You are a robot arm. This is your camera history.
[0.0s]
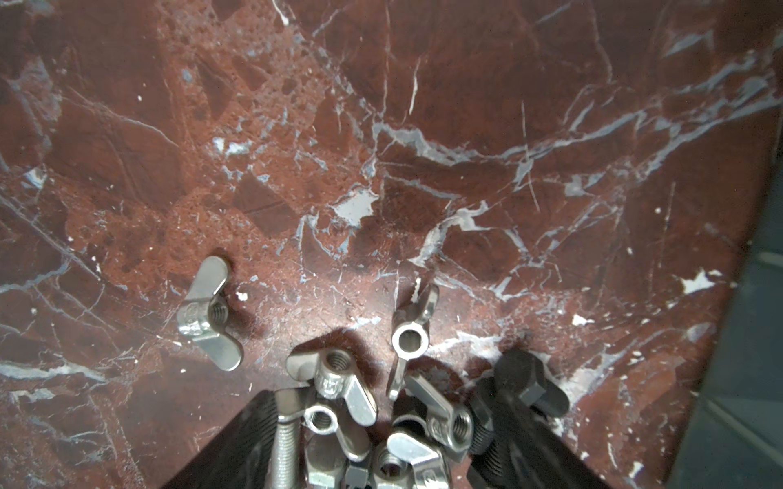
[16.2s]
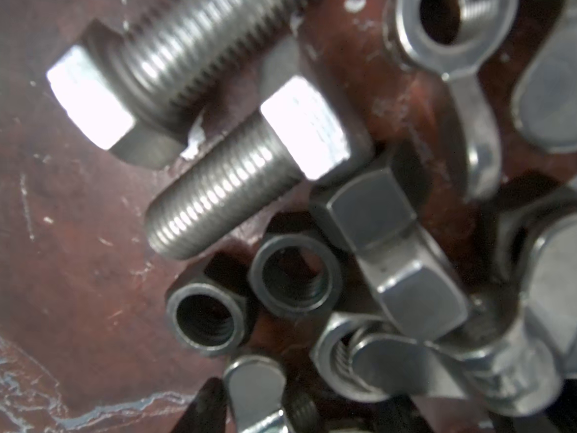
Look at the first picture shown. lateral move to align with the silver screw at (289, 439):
5.2 centimetres left
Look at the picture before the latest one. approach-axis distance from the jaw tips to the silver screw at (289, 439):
2.8 centimetres
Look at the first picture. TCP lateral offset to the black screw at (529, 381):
6.4 centimetres right
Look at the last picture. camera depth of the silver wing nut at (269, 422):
8.4 centimetres
